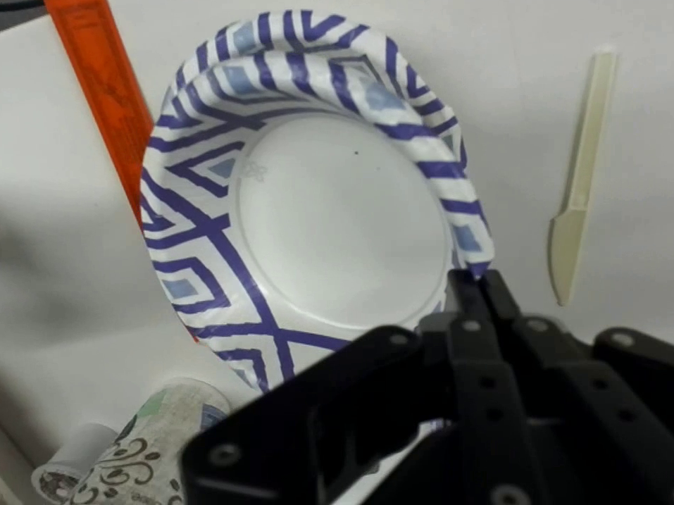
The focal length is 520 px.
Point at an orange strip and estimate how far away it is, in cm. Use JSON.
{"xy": [118, 90], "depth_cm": 27.2}
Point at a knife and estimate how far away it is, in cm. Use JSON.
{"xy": [566, 232], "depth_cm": 29.8}
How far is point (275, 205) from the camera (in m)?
0.22
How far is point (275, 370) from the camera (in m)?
0.23
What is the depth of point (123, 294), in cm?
34.7
